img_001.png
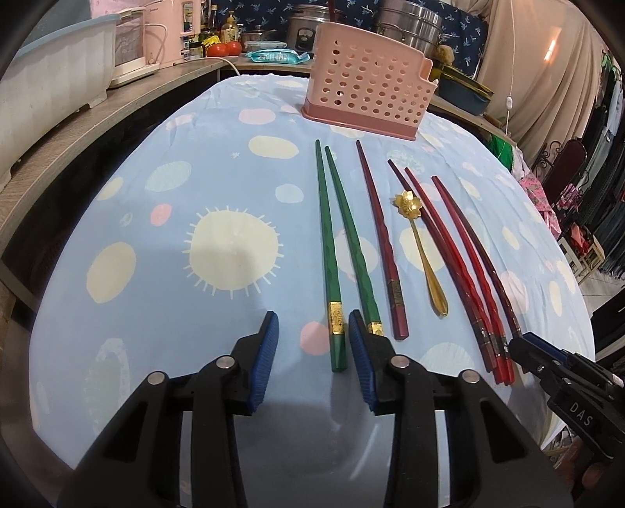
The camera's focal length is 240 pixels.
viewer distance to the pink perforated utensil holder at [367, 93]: 265 mm
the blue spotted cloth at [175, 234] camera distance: 147 mm
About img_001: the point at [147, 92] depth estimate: 245 mm
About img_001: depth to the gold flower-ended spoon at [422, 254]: 176 mm
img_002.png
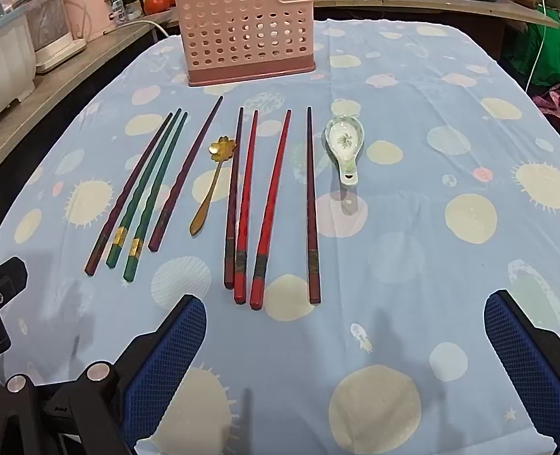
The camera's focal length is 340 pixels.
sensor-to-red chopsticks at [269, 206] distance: 275 mm
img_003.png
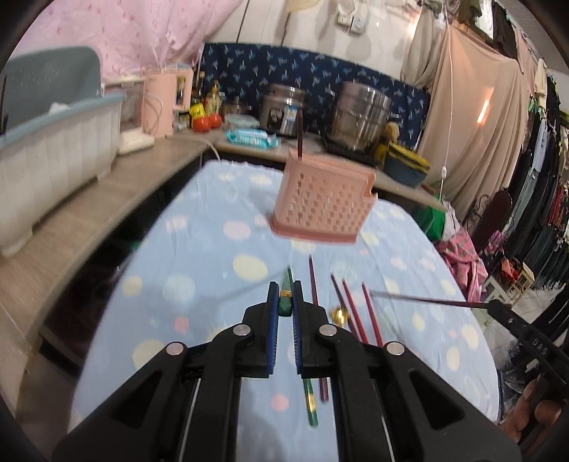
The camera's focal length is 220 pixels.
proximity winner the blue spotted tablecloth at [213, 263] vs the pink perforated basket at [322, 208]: The blue spotted tablecloth
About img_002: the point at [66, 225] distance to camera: 303 mm
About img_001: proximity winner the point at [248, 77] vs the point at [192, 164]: The point at [192, 164]
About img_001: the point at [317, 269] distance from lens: 152 mm
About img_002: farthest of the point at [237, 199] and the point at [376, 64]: The point at [376, 64]
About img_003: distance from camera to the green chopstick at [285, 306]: 110 mm
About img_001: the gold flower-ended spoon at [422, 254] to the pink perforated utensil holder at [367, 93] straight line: 234 mm
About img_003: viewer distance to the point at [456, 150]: 1019 mm
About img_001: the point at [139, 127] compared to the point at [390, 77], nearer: The point at [390, 77]
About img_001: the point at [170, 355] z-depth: 101 mm
